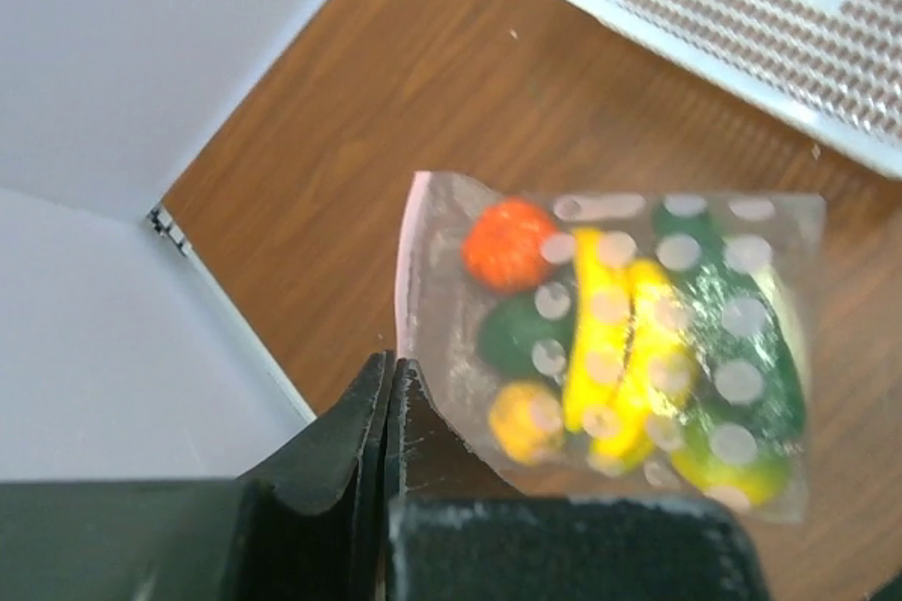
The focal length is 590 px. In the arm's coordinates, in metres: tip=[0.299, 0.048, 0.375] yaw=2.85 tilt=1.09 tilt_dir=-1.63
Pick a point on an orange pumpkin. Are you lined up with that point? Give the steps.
Orange pumpkin: pixel (503, 244)
Going straight down, the gripper lands at: (580, 385)
Error right in the image ≈ -0.054 m
Error up in the image ≈ 0.107 m
Image right, in the arm's axes = (cos(yaw), sin(yaw)) = (cos(2.85), sin(2.85)) = (-0.958, 0.287)
Image up, in the arm's axes = (-sin(yaw), cos(yaw)) = (-0.287, -0.958)
Move = error right * image right + error up * image up = -0.054 * (-0.958, 0.287) + 0.107 * (-0.287, -0.958) = (0.021, -0.118) m
Goal = tip + move = (0.299, 0.048) + (0.021, -0.118) = (0.320, -0.070) m
Distance to move = sqrt(0.021^2 + (-0.118)^2) = 0.120 m
Lined up (within 0.02 m)? 0.120 >= 0.02, so no
